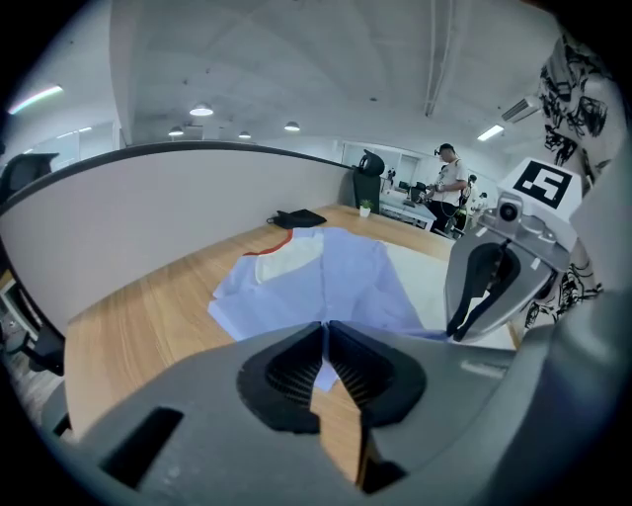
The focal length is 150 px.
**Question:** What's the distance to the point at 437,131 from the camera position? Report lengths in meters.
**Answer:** 3.172 m or so.

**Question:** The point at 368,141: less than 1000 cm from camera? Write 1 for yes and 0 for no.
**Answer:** 1

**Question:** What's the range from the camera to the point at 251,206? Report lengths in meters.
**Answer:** Roughly 0.409 m from the viewpoint.

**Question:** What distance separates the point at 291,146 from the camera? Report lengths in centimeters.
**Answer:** The point at 291,146 sits about 526.2 cm away.

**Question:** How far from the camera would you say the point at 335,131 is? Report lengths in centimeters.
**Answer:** 451.8 cm.

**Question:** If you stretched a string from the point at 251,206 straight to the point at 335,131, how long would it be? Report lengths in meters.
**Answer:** It comes to 5.864 m.

